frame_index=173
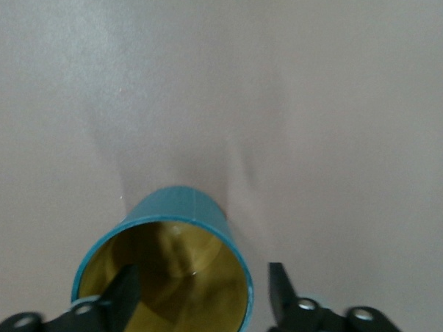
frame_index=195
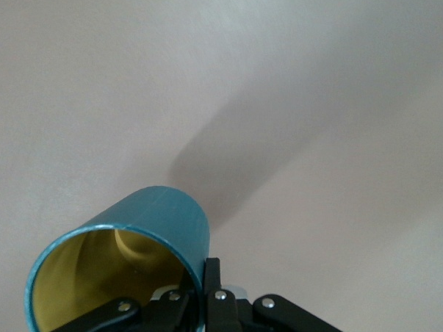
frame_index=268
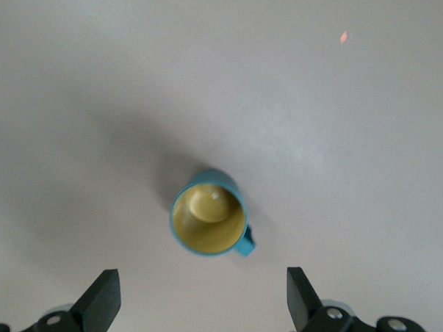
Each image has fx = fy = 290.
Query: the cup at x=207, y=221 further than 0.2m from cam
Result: yes
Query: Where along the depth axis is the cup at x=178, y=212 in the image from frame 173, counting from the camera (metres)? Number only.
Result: 0.133
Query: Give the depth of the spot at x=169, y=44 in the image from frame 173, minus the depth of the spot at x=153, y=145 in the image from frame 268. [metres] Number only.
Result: -0.169
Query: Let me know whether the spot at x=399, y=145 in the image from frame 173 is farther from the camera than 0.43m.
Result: no
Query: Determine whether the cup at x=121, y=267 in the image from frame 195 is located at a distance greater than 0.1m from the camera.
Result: yes
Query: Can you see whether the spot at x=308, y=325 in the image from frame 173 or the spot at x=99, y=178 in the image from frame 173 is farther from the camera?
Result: spot at x=99, y=178 in the image from frame 173
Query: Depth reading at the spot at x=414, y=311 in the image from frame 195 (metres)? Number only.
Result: 0.330
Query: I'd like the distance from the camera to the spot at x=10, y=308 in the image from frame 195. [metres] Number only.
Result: 0.290
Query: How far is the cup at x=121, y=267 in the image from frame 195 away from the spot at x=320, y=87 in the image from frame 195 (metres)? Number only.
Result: 0.227
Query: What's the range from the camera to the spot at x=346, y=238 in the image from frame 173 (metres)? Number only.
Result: 0.231
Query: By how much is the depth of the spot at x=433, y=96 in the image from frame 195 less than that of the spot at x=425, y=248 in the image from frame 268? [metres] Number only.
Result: 0.106
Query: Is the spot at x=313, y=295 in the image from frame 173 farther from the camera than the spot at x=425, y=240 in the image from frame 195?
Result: no
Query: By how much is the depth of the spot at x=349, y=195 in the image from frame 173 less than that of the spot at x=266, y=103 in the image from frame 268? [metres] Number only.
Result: 0.133
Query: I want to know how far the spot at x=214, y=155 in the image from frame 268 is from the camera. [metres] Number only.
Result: 0.373
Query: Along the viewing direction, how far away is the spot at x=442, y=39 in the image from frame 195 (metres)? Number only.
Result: 0.265
